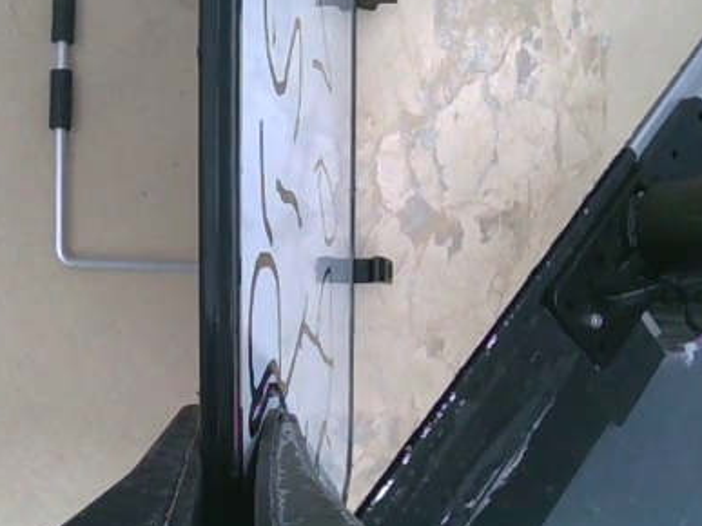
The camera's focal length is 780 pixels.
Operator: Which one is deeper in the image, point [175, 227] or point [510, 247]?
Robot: point [510, 247]
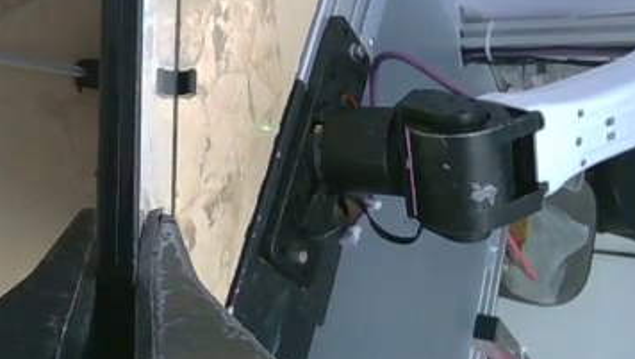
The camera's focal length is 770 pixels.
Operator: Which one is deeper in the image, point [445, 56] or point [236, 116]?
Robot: point [445, 56]
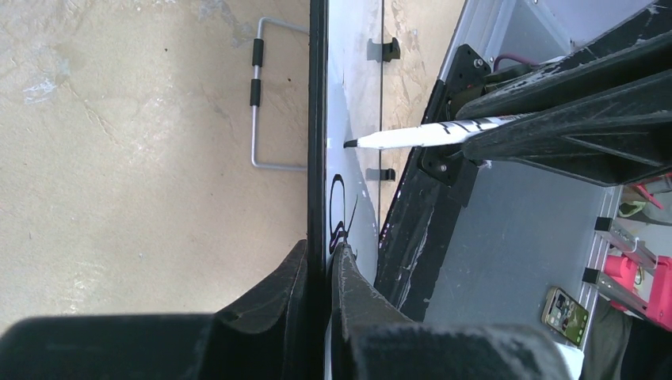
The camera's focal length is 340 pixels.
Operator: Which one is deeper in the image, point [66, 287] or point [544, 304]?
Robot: point [544, 304]
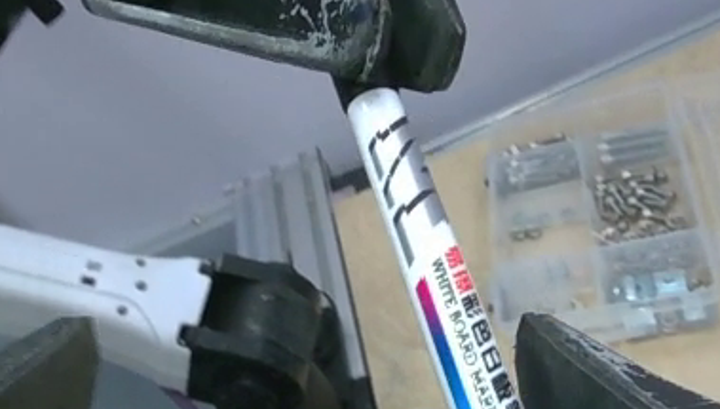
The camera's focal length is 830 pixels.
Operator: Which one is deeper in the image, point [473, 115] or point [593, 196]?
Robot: point [473, 115]
